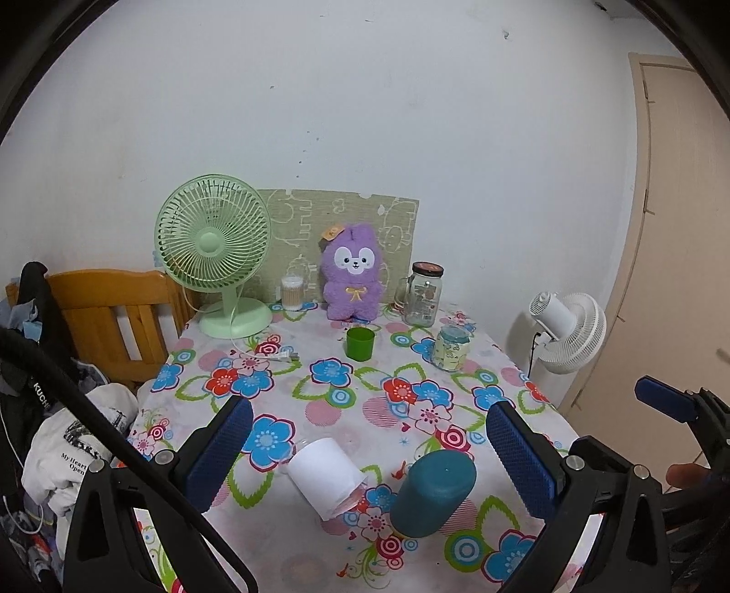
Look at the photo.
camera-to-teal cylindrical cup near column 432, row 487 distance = 19 centimetres
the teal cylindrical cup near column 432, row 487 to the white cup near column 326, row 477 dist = 10 centimetres
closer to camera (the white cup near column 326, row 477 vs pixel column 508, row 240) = The white cup near column 326, row 477
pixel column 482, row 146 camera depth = 60 centimetres
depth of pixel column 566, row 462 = 6 centimetres
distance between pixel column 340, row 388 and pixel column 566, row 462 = 40 centimetres
